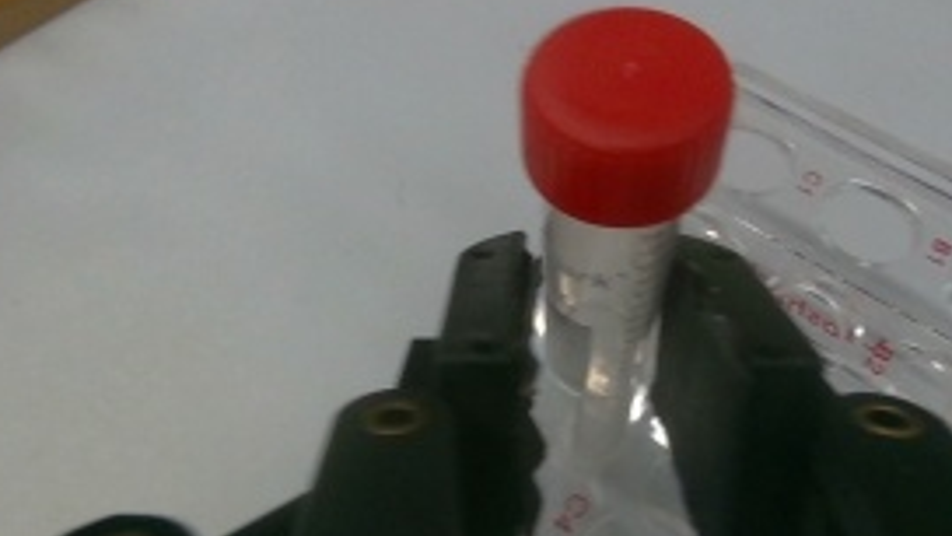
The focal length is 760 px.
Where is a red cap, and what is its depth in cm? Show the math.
Pixel: (628, 78)
Opposite edges: (628, 8), (628, 225)
Size in the image = 225 − 8 = 217 px
Actual size ≈ 1.8 cm
Depth = focal length × actual size / size in the image = 760 × 1.8 / 217 = 6.3 cm
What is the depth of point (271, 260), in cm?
21.1
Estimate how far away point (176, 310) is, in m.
0.20
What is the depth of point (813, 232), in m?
0.13
